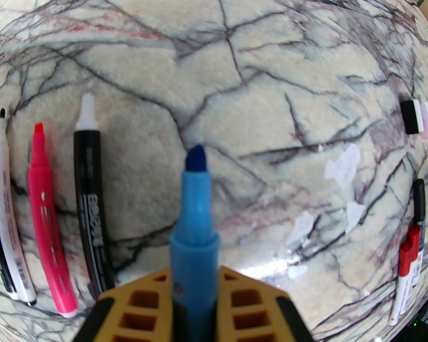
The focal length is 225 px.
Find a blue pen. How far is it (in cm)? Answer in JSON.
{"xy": [196, 207], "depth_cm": 5.5}
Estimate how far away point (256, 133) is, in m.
0.116
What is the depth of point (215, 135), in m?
0.115
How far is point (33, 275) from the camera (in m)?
0.107
